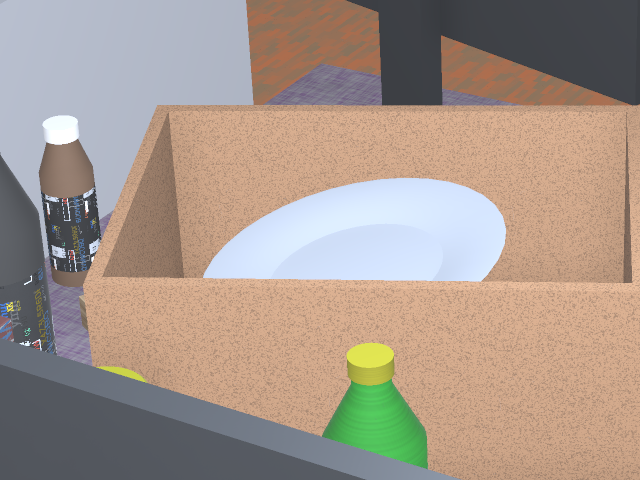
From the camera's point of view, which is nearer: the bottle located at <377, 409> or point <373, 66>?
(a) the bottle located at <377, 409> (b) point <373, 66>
(a)
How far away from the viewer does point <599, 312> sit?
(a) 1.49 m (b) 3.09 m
(a)
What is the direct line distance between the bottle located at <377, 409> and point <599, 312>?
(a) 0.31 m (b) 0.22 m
(b)
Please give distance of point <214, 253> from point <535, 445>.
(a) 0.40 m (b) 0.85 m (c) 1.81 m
(a)
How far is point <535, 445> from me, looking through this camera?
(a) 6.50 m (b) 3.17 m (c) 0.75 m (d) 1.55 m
(d)
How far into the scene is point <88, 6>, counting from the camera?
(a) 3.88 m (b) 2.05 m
(b)
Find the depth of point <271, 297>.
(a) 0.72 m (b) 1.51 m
(b)
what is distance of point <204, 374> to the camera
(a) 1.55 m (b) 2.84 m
(a)
